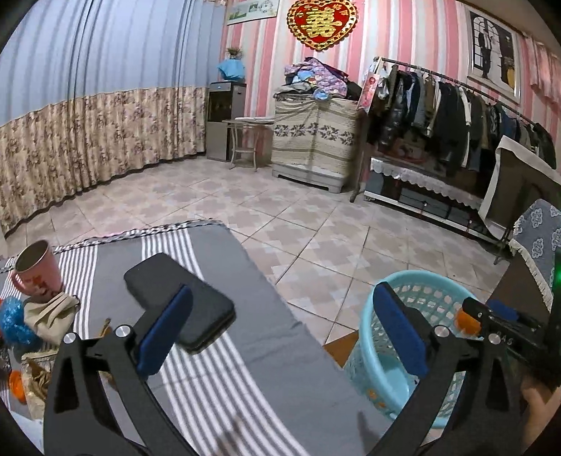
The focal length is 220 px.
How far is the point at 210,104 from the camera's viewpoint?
240.6cm

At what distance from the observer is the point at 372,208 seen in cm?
179.0

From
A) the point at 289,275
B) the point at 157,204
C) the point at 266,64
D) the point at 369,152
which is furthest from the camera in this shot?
the point at 266,64

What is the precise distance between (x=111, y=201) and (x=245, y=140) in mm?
1647

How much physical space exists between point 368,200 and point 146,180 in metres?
2.18

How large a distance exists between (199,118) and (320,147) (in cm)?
171.0

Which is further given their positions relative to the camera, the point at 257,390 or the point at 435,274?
the point at 435,274

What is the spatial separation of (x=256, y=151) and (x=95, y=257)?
2.37m

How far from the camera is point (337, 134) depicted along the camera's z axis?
5.717 feet

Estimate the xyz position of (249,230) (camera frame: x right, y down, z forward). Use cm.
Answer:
(-18.6, 1.3, 131.5)

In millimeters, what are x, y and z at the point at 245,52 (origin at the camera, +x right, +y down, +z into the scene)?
(-460, -2248, 2157)

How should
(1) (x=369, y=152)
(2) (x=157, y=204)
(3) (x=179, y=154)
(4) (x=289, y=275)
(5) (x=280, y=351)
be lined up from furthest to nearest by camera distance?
(3) (x=179, y=154)
(1) (x=369, y=152)
(2) (x=157, y=204)
(4) (x=289, y=275)
(5) (x=280, y=351)

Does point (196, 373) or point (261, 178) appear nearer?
point (196, 373)

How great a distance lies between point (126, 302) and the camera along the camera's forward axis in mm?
221

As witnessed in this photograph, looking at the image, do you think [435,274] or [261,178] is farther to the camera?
[261,178]

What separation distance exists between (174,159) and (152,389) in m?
2.96

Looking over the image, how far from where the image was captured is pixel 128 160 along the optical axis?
1.94m

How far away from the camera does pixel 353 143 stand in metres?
1.80

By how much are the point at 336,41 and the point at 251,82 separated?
117.2cm

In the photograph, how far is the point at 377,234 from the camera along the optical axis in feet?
4.68

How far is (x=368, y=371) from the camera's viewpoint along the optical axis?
172 millimetres

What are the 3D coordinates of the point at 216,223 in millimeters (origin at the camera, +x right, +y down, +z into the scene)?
(-120, -9, 405)

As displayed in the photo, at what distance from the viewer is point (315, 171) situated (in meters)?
1.97
